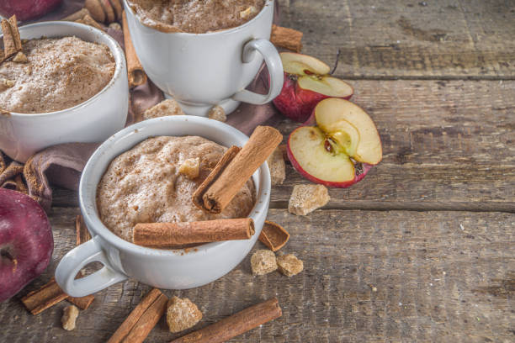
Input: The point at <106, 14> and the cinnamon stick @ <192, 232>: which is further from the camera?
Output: point at <106, 14>
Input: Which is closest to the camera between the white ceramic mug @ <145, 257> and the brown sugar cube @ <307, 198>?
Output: white ceramic mug
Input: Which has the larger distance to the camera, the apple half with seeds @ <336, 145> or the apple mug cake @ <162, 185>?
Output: apple half with seeds
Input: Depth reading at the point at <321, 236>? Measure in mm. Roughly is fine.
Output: 454
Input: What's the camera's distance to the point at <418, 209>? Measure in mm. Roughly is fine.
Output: 468
